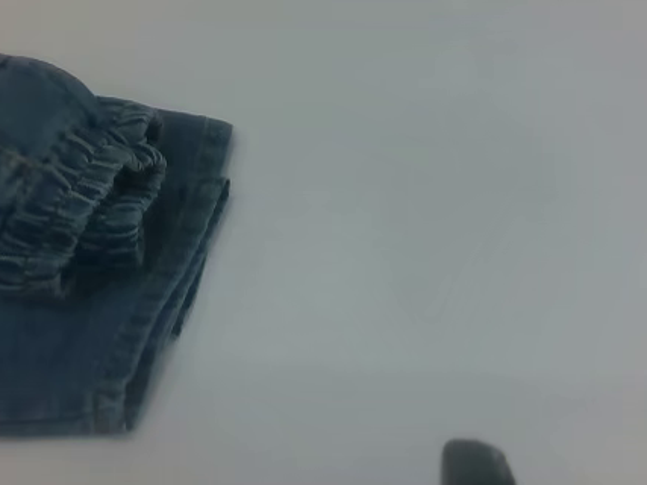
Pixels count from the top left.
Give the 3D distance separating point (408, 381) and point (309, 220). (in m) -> around 0.129 metres
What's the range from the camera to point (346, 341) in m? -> around 0.521 metres
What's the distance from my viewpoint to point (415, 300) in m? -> around 0.541 metres
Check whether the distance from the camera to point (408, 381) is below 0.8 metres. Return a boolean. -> true
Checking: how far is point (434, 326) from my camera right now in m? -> around 0.530 metres
